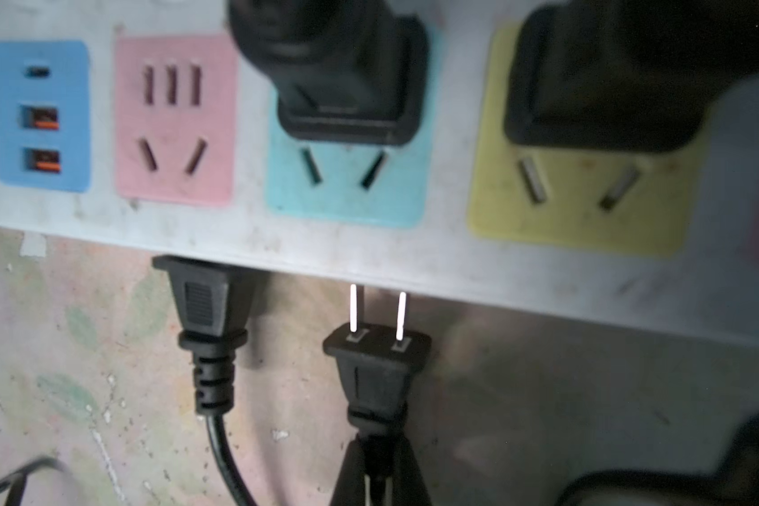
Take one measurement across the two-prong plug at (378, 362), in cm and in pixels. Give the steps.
True size ≈ 2.5 cm
Edge pixels: (323, 343), (413, 374)
Apparent size = √((413 - 323)² + (374 - 343)²) = 95 px
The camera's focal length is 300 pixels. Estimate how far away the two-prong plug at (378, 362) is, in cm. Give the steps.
Distance from the camera = focal length × true size / apparent size = 300 × 2.5 / 95 = 7.9 cm
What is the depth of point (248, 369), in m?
0.107
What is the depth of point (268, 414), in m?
0.107
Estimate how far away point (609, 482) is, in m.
0.082
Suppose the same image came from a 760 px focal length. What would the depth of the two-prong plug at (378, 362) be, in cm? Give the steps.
Distance from the camera = focal length × true size / apparent size = 760 × 2.5 / 95 = 20.0 cm
